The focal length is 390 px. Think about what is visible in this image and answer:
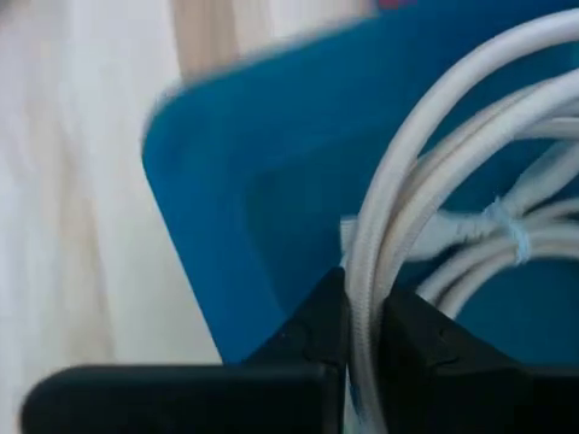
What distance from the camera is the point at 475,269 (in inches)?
5.56

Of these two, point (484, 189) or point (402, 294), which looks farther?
point (484, 189)

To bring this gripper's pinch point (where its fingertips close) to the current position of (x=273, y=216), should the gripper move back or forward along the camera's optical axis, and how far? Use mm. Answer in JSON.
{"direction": "forward", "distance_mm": 56}

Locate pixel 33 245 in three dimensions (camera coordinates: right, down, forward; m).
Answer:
(-0.106, 0.012, 0.171)

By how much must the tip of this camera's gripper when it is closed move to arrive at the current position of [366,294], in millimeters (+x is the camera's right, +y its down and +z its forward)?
(-3, -2, -24)

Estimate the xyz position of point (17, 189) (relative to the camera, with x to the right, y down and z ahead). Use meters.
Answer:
(-0.114, -0.011, 0.175)

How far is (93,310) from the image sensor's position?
0.17m

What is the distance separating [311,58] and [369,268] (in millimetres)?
72

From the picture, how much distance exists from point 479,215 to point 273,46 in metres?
0.12

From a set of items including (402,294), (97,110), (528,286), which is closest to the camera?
(402,294)

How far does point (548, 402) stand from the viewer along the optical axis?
33mm

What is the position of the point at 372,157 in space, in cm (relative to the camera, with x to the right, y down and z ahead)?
(3.6, -2.6, 16.5)

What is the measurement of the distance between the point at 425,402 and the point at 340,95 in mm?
111

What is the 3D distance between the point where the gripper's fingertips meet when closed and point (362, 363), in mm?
28

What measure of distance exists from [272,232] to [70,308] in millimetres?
88

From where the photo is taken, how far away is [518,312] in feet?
0.50

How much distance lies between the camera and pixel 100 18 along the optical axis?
0.18m

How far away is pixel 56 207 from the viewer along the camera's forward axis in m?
0.17

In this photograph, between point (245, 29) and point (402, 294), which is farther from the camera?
point (245, 29)

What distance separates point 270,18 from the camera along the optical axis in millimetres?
178

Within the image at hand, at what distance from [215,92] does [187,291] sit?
0.08 meters

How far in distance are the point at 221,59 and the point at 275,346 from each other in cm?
14.8

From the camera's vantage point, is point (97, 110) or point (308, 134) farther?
point (97, 110)

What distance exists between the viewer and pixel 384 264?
85 millimetres

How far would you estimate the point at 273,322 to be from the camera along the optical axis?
158mm

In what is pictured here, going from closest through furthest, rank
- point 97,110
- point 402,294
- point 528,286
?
point 402,294, point 528,286, point 97,110

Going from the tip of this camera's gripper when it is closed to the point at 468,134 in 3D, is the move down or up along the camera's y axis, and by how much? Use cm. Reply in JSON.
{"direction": "up", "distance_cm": 3.7}
